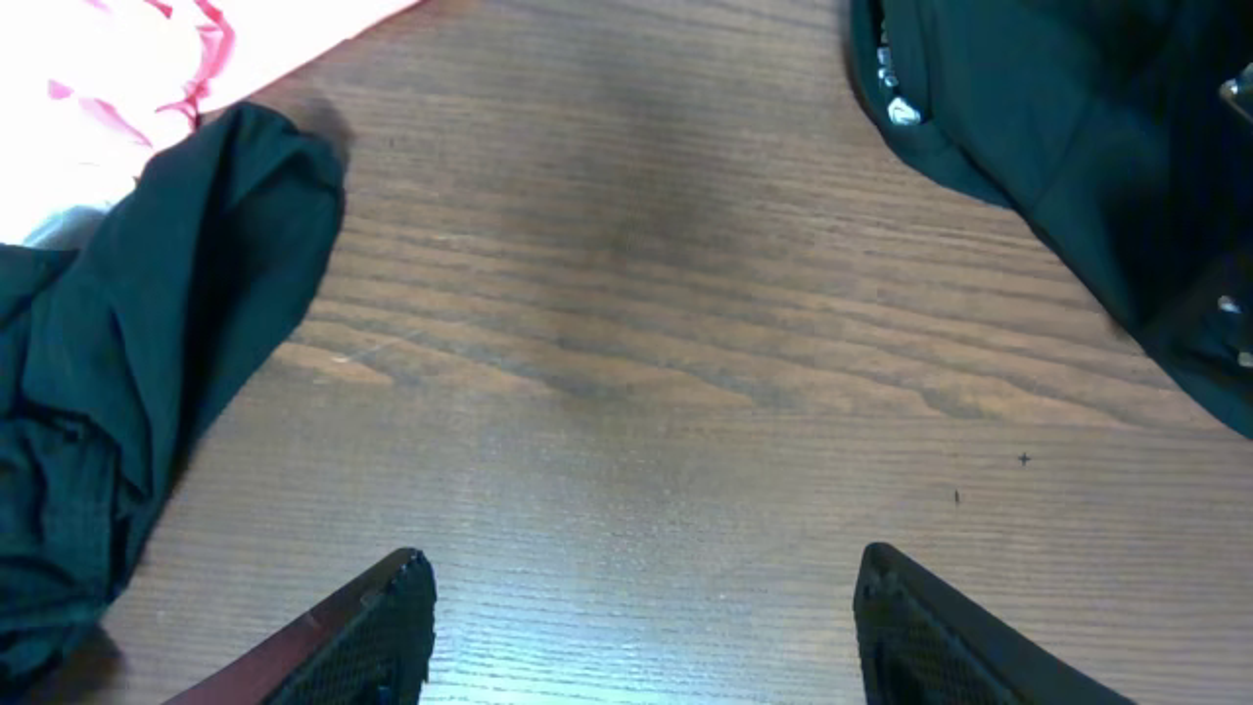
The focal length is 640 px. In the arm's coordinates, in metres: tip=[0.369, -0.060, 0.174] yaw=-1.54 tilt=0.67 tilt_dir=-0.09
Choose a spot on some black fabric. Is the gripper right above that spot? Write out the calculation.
Black fabric: pixel (1081, 128)
Where the gripper would land: (587, 519)
Gap right in the image ≈ 0.229 m
Gap up in the image ≈ 0.182 m
Image right, in the arm's axes = (cos(yaw), sin(yaw)) = (cos(-1.54), sin(-1.54)) = (0.031, -1.000)
Image up, in the arm's axes = (-sin(yaw), cos(yaw)) = (1.000, 0.031)
Move = gap right * image right + gap up * image up = 0.229 * (0.031, -1.000) + 0.182 * (1.000, 0.031) = (0.189, -0.223) m
New position = tip + move = (0.369, -0.060) + (0.189, -0.223) = (0.558, -0.283) m
Length of the move = sqrt(0.189^2 + (-0.223)^2) = 0.292 m
Lined up (within 0.02 m)? 0.292 >= 0.02, so no
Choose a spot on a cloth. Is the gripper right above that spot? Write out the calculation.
Cloth: pixel (145, 320)
Where the gripper would land: (587, 519)
Gap right in the image ≈ -0.157 m
Gap up in the image ≈ 0.068 m
Image right, in the arm's axes = (cos(yaw), sin(yaw)) = (cos(-1.54), sin(-1.54)) = (0.031, -1.000)
Image up, in the arm's axes = (-sin(yaw), cos(yaw)) = (1.000, 0.031)
Move = gap right * image right + gap up * image up = -0.157 * (0.031, -1.000) + 0.068 * (1.000, 0.031) = (0.063, 0.159) m
New position = tip + move = (0.369, -0.060) + (0.063, 0.159) = (0.432, 0.099) m
Length of the move = sqrt(0.063^2 + 0.159^2) = 0.171 m
Lined up (within 0.02 m)? 0.171 >= 0.02, so no
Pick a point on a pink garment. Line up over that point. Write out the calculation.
Pink garment: pixel (149, 61)
Where the gripper would land: (587, 519)
Gap right in the image ≈ -0.190 m
Gap up in the image ≈ 0.187 m
Image right, in the arm's axes = (cos(yaw), sin(yaw)) = (cos(-1.54), sin(-1.54)) = (0.031, -1.000)
Image up, in the arm's axes = (-sin(yaw), cos(yaw)) = (1.000, 0.031)
Move = gap right * image right + gap up * image up = -0.190 * (0.031, -1.000) + 0.187 * (1.000, 0.031) = (0.181, 0.196) m
New position = tip + move = (0.369, -0.060) + (0.181, 0.196) = (0.550, 0.136) m
Length of the move = sqrt(0.181^2 + 0.196^2) = 0.267 m
Lined up before moving (within 0.02 m)? 0.267 >= 0.02, so no
